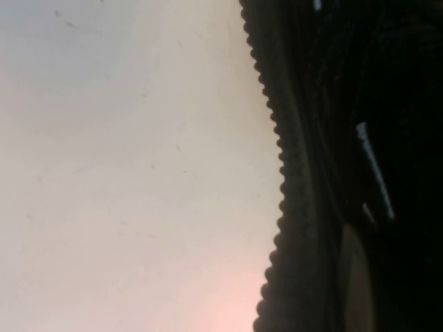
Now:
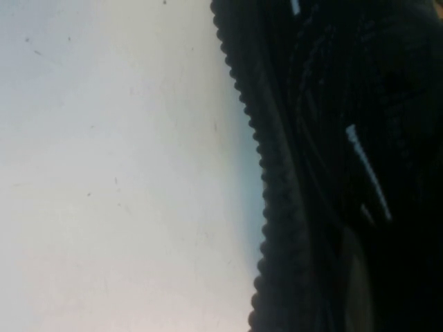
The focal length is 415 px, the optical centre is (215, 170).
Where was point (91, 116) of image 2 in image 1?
[141, 81]
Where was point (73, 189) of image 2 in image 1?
[137, 163]
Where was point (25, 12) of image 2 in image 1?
out of view
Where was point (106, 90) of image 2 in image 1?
[152, 47]
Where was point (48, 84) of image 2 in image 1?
[90, 53]
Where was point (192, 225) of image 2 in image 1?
[269, 180]
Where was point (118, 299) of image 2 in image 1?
[199, 264]
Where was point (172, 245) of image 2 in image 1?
[248, 204]
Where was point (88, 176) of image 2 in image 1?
[149, 146]
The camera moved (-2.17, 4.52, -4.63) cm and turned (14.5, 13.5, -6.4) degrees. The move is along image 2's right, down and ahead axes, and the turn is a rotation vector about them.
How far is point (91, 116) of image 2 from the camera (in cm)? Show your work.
In image 1: (141, 81)
Lens distortion: small
With the camera's turn undone = (141, 81) rotated by (-14.5, -13.5, 6.4) degrees = (42, 171)
Disparity in y = 171 − 116 = 55 px
Pixels from centre = 171 − 170 = 1 px
Depth = (focal length × move down − pixels from centre × move ahead) ÷ disparity = (415 × 4.52 − 1 × (-4.63)) ÷ 55 = (1875.8 − (-4.63)) ÷ 55 = 1880.43 ÷ 55 = 34.2 cm
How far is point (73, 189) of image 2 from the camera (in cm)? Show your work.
In image 1: (137, 163)
Lens distortion: small
With the camera's turn undone = (137, 163) rotated by (-14.5, -13.5, 6.4) degrees = (20, 258)
Disparity in y = 258 − 189 = 69 px
Pixels from centre = 258 − 170 = 88 px
Depth = (focal length × move down − pixels from centre × move ahead) ÷ disparity = (415 × 4.52 − 88 × (-4.63)) ÷ 69 = (1875.8 − (-407.44)) ÷ 69 = 2283.24 ÷ 69 = 33.1 cm
